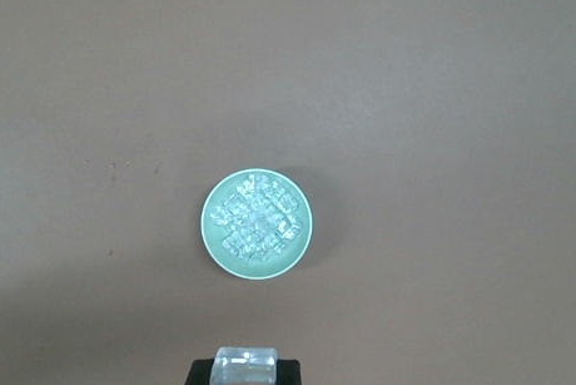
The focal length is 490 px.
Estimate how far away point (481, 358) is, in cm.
64.7
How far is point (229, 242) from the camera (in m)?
0.61
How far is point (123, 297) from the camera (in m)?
0.65
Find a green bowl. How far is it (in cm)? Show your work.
Location: (264, 270)
Opposite edges: (257, 168), (257, 279)
Span in pixels = 279 - 168 = 111 px
Actual span ≈ 13.6 cm
Depth = focal length · actual span / span in pixels = 490 · 13.6 / 111 = 60.0 cm
